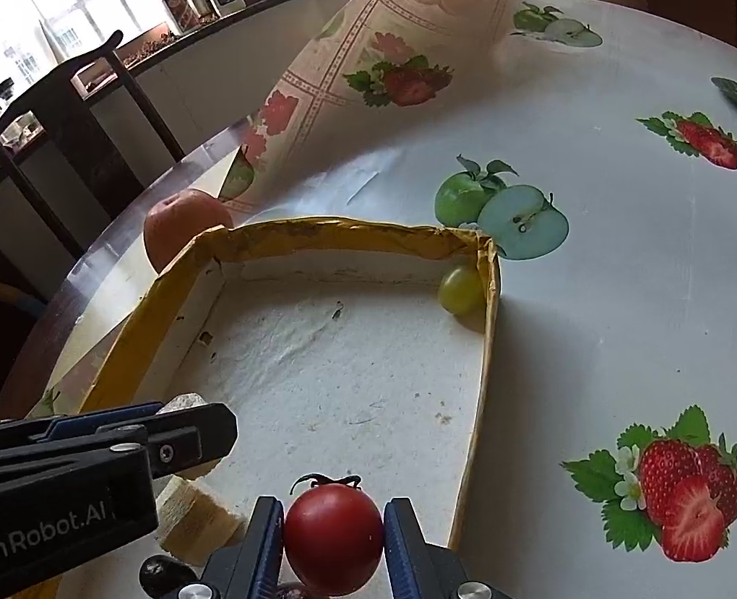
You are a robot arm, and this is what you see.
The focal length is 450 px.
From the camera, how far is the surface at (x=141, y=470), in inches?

3 in

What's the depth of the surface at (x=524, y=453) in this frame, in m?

0.18 m

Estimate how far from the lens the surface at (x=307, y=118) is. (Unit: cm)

37 cm

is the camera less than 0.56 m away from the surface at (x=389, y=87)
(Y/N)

Y

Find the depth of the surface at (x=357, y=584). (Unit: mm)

98 mm

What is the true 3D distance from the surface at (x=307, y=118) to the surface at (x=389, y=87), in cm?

8 cm

